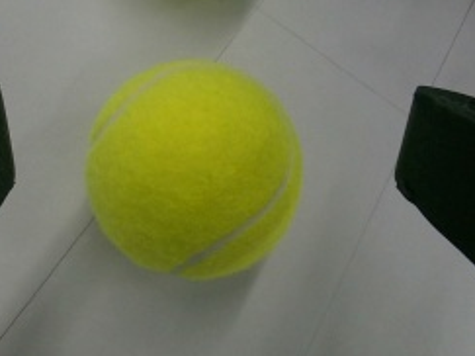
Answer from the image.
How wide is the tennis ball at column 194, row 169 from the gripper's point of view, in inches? 2.3
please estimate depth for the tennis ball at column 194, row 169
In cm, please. 10.4
